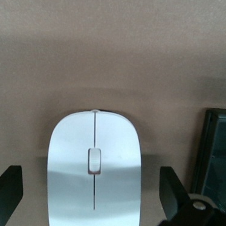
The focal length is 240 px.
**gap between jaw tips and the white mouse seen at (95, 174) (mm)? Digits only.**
36

